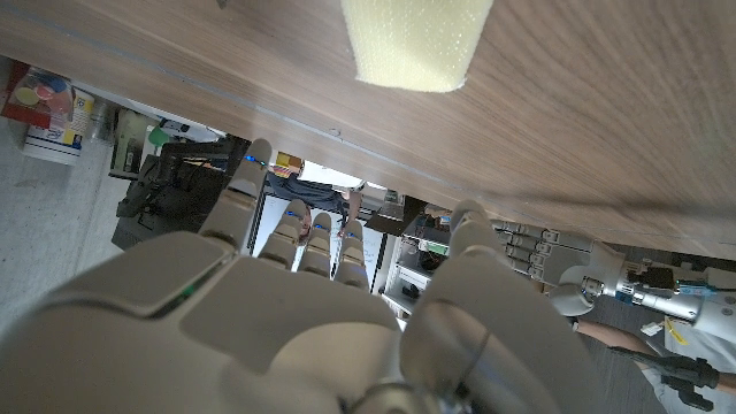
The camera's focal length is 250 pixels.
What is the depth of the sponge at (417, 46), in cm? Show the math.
True size ≈ 7.1 cm
Edges: (351, 46), (476, 46)
Size in the image = 476 - 351 = 125 px
Distance from the camera = focal length · true size / size in the image = 250 · 7.1 / 125 = 14.2 cm
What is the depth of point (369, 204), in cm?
259.2
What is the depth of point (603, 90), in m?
0.163
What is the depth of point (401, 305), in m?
2.361
